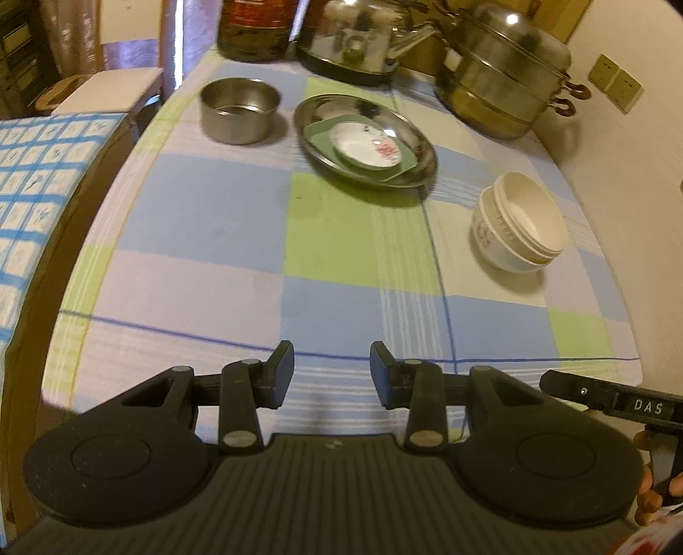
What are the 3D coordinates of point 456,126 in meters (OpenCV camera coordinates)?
(0.253, -0.300, 0.575)

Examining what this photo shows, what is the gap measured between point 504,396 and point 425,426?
3.1 centimetres

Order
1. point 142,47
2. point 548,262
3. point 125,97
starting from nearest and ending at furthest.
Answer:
point 548,262 < point 125,97 < point 142,47

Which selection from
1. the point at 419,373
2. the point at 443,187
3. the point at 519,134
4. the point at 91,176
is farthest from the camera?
the point at 91,176

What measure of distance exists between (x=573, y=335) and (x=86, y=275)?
612 mm

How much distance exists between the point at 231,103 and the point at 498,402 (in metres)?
0.48

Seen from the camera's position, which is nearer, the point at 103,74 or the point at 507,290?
the point at 507,290

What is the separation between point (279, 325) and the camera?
0.28 meters

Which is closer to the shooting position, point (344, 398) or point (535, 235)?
point (344, 398)

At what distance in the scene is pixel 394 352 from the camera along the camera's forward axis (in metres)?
0.29

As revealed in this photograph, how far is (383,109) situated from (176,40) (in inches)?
58.19

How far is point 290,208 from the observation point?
0.35 meters

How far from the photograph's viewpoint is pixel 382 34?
1.565 ft

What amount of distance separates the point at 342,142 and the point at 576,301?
1.455ft

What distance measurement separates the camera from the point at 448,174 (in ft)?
1.54

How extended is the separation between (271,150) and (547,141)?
762 millimetres

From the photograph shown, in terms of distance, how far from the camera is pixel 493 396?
73mm

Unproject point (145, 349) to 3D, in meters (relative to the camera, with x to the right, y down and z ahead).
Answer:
(-0.160, 0.066, 0.231)

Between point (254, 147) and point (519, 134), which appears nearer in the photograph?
point (254, 147)

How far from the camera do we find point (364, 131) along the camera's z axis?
0.45m

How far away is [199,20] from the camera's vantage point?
3.680 ft

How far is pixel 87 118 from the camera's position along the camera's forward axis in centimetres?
71.1

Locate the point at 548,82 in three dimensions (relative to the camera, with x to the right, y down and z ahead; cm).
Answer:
(43.0, -37.9, 44.5)
